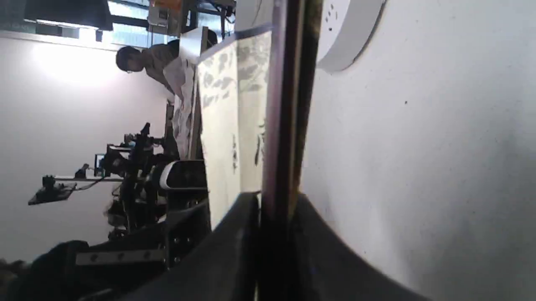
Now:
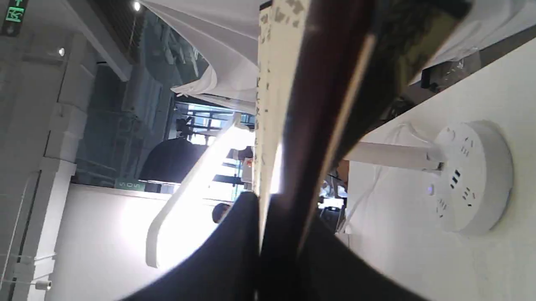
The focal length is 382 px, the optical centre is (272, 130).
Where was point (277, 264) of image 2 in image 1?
on the gripper
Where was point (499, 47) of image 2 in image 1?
out of view
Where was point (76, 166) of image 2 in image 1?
out of view
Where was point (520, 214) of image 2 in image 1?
[388, 39]
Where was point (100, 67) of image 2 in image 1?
out of view
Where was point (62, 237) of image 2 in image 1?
out of view
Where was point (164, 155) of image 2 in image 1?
out of view
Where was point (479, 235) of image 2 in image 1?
[342, 70]
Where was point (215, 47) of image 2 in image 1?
out of view
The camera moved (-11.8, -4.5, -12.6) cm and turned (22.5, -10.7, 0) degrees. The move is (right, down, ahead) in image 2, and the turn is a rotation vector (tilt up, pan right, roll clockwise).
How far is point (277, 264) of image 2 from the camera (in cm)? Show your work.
In image 1: it moves with the camera, so can't triangulate
Estimated depth ≈ 8.2 cm
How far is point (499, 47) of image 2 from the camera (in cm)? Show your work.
In image 1: out of view, so can't triangulate
Estimated depth ≈ 170.1 cm
